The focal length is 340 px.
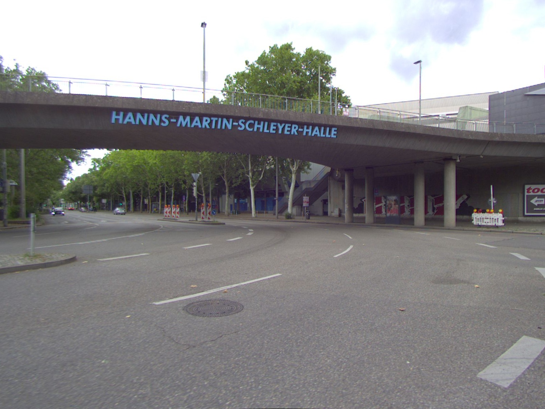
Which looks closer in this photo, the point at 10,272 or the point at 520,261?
the point at 10,272

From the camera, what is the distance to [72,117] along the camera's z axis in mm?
16850

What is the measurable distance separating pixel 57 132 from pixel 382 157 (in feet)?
75.4

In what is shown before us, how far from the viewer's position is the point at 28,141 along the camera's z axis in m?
20.6

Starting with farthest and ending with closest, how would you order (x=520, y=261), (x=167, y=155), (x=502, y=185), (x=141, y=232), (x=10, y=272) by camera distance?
(x=167, y=155) > (x=502, y=185) > (x=141, y=232) > (x=520, y=261) > (x=10, y=272)

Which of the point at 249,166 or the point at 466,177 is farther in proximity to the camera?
the point at 249,166

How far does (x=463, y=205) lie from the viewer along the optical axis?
1294 inches

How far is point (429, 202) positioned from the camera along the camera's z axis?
35634 mm

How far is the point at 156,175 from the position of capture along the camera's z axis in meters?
80.0

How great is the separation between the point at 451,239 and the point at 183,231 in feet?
41.6

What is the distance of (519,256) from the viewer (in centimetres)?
990

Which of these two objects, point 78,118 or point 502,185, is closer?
point 78,118

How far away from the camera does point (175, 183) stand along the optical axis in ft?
259

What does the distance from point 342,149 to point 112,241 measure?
17096mm

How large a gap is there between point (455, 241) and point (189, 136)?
49.8 ft

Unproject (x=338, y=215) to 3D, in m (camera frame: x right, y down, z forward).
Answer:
(8.22, 1.35, 41.74)

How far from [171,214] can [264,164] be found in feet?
69.4

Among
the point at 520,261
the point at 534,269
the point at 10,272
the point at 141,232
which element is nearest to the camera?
the point at 10,272

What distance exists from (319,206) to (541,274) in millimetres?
48300

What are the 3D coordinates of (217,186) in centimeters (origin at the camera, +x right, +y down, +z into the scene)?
(-1022, -326, 6251)

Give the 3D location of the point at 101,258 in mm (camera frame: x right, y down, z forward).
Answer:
(-4454, 1344, 8886)

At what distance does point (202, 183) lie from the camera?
5881cm

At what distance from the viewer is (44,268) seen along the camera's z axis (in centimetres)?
741
